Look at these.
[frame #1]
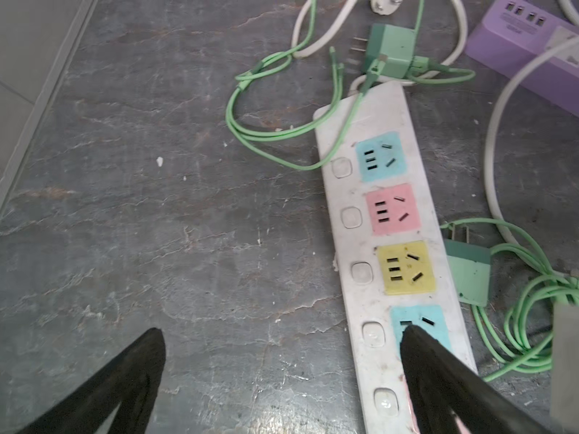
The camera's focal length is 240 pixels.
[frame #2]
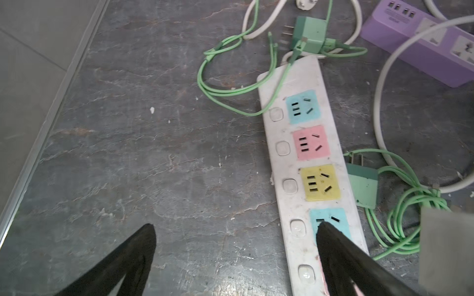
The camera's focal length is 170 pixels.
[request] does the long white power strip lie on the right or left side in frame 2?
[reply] right
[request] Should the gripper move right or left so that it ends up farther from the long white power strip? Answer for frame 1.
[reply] left
